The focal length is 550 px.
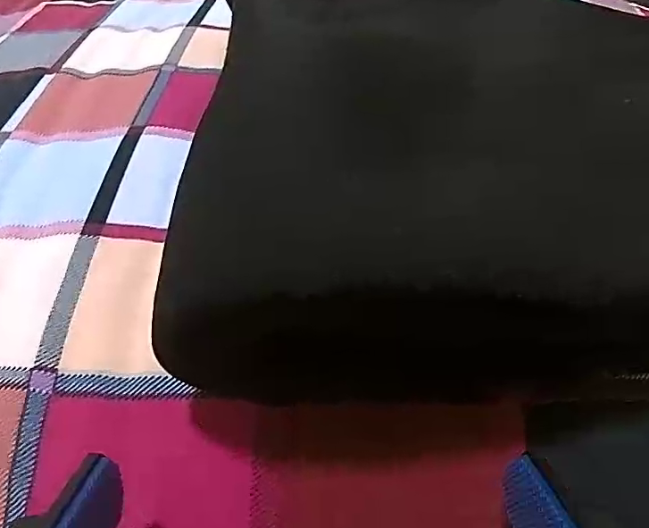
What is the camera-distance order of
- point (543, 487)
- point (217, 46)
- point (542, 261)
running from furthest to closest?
point (217, 46) → point (542, 261) → point (543, 487)

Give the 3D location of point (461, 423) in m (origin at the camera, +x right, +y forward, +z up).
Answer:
(0.038, 0.143, -0.043)

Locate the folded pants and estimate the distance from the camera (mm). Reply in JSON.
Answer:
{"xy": [481, 180], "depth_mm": 137}

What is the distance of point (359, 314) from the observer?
0.11 metres

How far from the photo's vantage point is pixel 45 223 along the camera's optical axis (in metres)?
0.18

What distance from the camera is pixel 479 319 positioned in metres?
0.12

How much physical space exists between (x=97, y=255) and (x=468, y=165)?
0.399 feet

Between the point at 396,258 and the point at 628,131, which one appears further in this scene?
the point at 628,131

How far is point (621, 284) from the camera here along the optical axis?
0.12m

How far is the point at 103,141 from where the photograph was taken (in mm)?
218

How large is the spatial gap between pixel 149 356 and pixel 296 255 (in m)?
0.06

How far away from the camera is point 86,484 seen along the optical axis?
0.304 ft

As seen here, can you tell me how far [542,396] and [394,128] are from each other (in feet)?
0.29

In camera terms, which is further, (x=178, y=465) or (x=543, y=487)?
(x=178, y=465)

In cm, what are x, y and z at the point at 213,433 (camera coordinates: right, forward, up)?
(-2.9, 13.7, -4.4)

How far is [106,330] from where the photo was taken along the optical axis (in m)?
0.15

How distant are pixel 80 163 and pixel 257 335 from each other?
139mm

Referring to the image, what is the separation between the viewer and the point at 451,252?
0.390 feet
